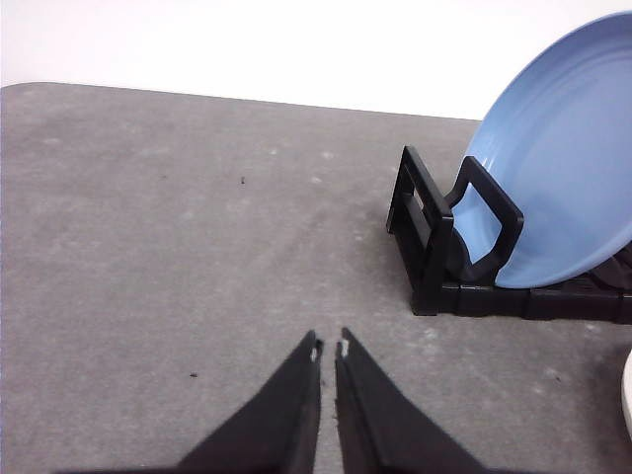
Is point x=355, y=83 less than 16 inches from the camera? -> No
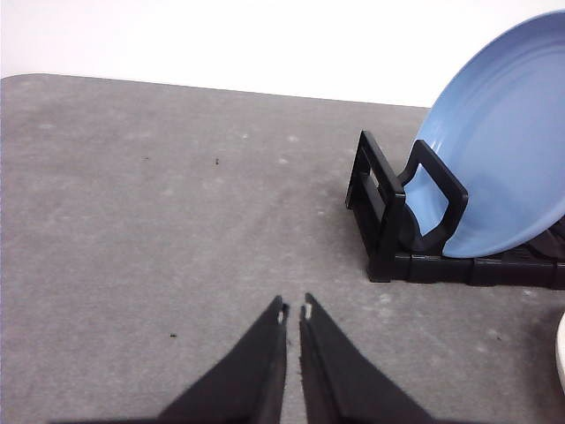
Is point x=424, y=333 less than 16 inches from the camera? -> Yes
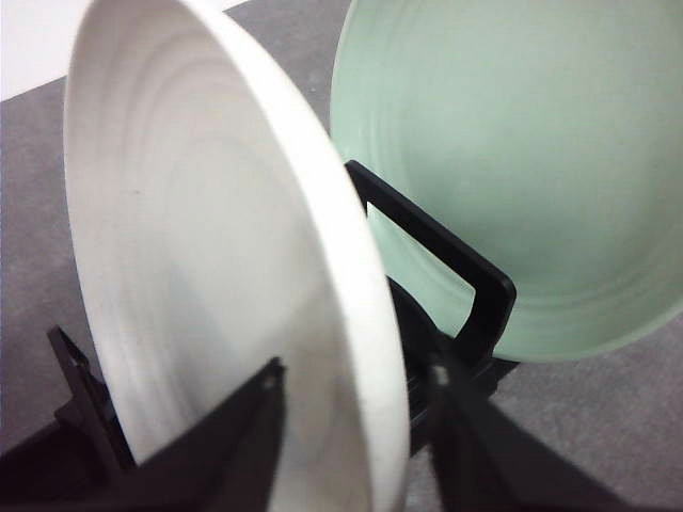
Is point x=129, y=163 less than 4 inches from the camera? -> No
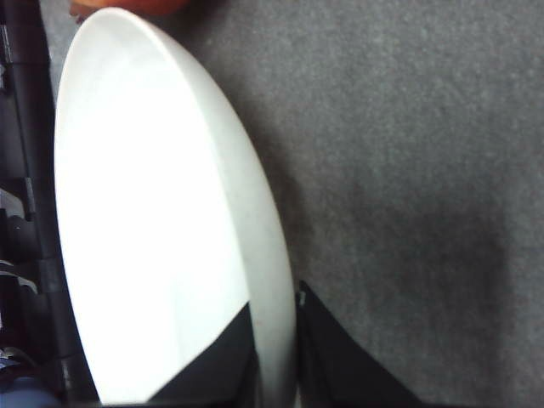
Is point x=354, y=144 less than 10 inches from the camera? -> Yes
